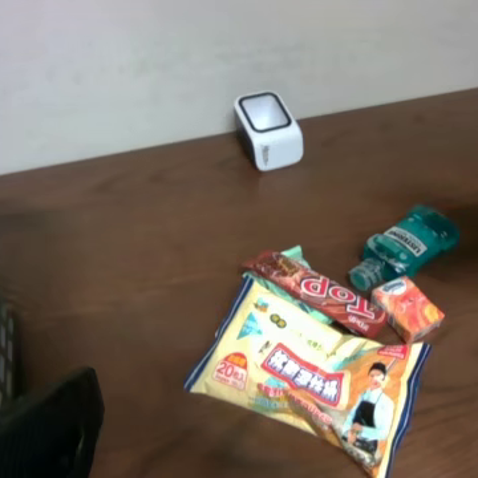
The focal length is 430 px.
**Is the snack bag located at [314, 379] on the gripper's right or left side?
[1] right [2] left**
1

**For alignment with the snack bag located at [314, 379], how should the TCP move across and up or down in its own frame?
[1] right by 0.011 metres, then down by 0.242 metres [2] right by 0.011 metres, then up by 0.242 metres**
1

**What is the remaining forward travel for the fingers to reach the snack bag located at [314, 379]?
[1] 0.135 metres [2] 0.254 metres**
2

